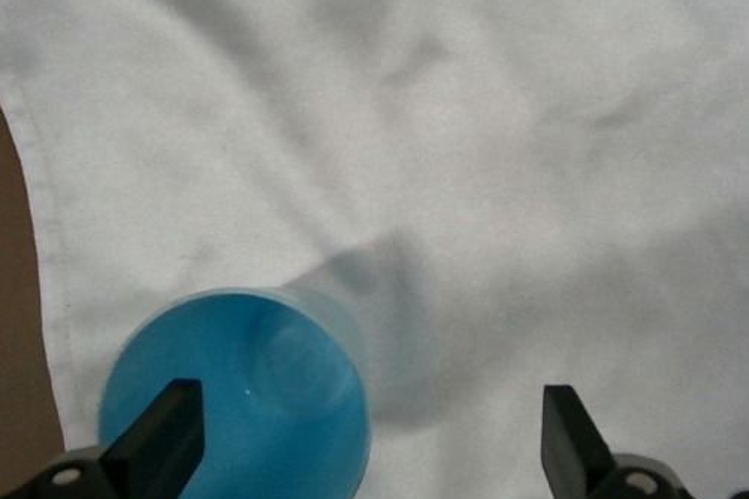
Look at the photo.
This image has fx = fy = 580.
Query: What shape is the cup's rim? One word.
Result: Round
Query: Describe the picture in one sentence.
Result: A blue cup sits on a wrinkled white cloth, with two black gripper fingers at the bottom of the view.
Query: my fingertips and the blue cup @ (235, 414), less than 8 inches apart?
Result: yes
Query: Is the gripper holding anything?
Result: No, its fingers are open
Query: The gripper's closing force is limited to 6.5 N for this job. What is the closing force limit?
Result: The closing force limit is 6.5 N.
